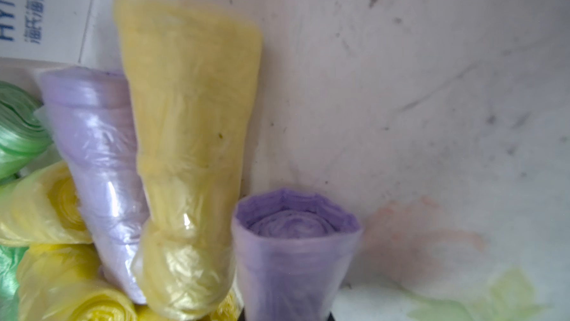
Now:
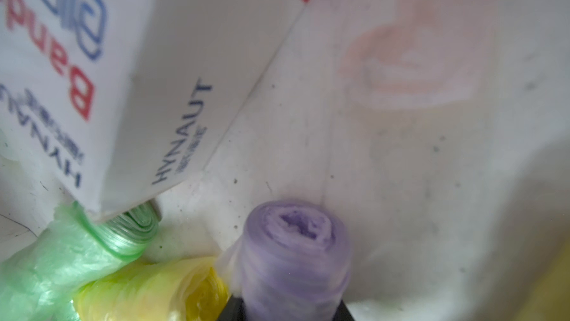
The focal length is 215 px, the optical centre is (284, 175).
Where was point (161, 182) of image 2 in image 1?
[5, 40]
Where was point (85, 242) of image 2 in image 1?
out of view
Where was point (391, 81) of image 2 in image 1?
out of view
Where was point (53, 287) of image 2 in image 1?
out of view
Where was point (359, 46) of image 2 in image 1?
out of view
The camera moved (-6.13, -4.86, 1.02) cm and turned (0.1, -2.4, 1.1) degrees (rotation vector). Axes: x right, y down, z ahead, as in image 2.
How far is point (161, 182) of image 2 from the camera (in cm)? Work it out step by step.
In image 1: (5, 40)
Lens distortion: small, but non-square pixels can throw off triangulation
Depth ~ 7.7 cm
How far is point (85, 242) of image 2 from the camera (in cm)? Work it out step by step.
In image 1: out of view, so can't triangulate
Depth ~ 9.8 cm
